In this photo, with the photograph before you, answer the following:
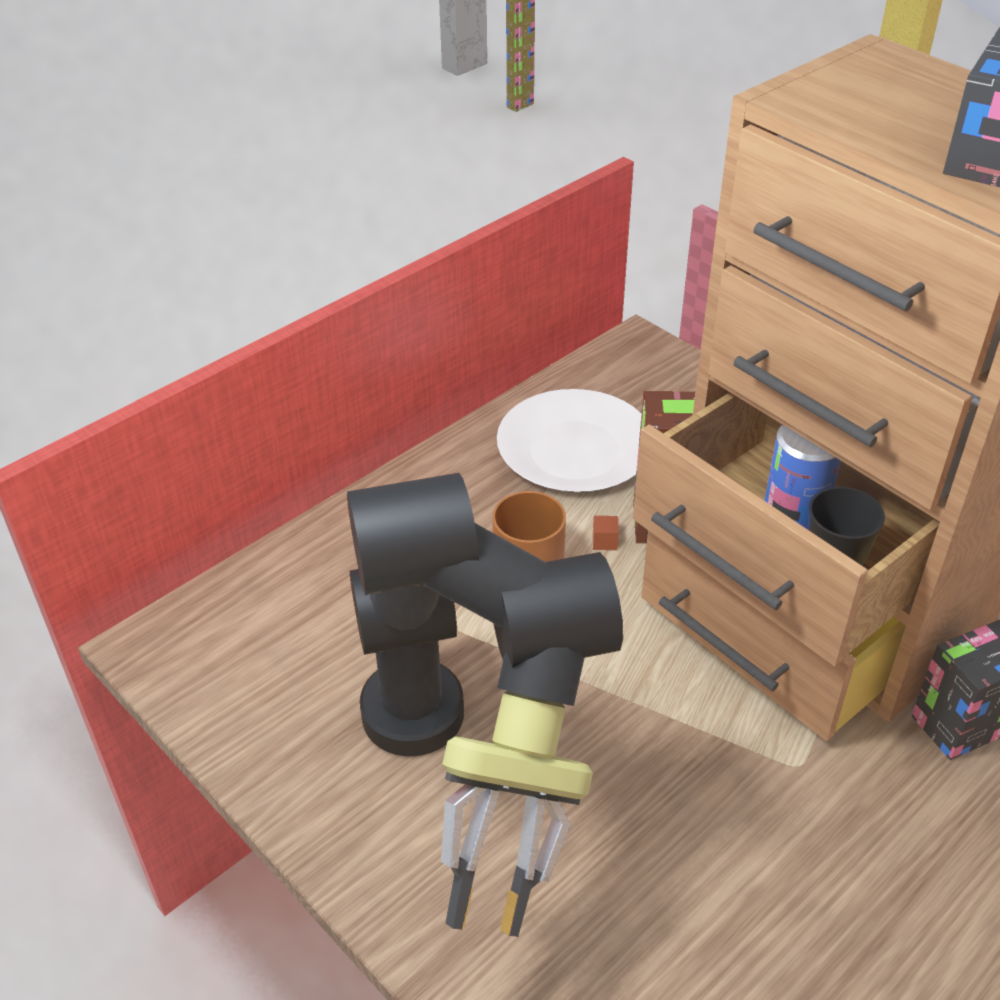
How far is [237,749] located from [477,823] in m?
0.419

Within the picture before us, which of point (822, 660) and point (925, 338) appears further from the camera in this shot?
point (822, 660)

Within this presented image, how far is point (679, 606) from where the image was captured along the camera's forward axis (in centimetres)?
137.9

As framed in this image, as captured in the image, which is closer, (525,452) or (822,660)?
(822,660)

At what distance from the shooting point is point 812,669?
124.7 centimetres

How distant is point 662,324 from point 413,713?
1.862 m

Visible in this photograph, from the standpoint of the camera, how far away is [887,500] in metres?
1.300

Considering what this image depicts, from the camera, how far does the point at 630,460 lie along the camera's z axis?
5.289 ft

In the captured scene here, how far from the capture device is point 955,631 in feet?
4.297

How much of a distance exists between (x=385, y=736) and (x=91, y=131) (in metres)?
2.978

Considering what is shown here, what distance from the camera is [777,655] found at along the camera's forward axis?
1.281 metres

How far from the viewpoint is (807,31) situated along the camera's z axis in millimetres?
4177

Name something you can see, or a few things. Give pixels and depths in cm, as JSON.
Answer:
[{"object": "block", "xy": [605, 532], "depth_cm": 149.1}]

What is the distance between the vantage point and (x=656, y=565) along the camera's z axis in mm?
1377

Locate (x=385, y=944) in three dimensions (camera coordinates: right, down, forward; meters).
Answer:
(-0.106, 0.410, 1.147)

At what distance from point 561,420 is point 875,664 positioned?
1.913 ft

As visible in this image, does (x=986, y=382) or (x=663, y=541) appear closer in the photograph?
(x=986, y=382)

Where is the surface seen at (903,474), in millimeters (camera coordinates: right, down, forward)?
(365, -23, 1124)
